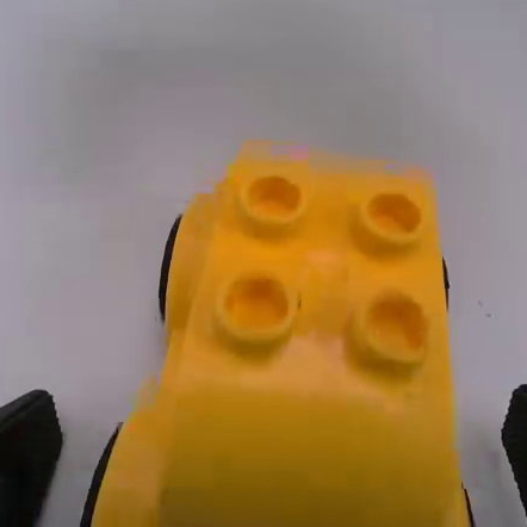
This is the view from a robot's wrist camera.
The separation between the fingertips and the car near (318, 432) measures 1.5 in.
